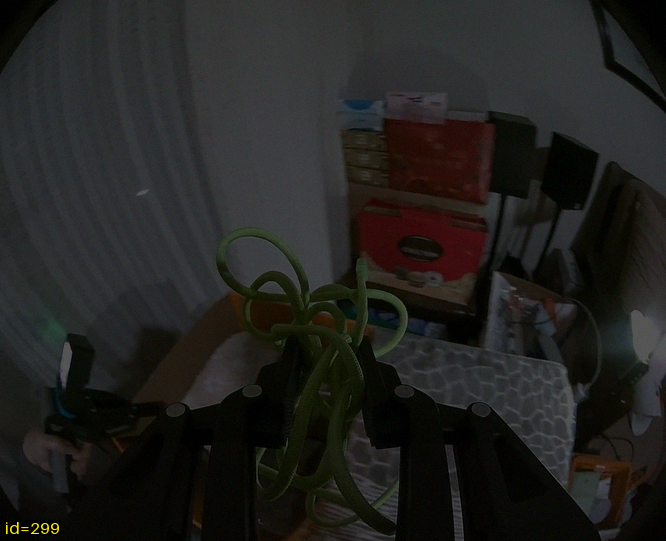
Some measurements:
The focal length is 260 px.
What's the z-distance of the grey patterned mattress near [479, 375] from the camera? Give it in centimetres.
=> Somewhere near 32.0 centimeters.
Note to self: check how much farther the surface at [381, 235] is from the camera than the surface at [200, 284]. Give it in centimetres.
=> Roughly 14.5 centimeters.
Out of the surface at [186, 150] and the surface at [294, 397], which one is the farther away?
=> The surface at [186, 150] is the more distant one.
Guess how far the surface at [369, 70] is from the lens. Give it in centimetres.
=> About 66.4 centimeters.
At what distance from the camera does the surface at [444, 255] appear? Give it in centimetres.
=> Close to 59.9 centimeters.
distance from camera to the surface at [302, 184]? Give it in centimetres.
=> That's 49.4 centimeters.
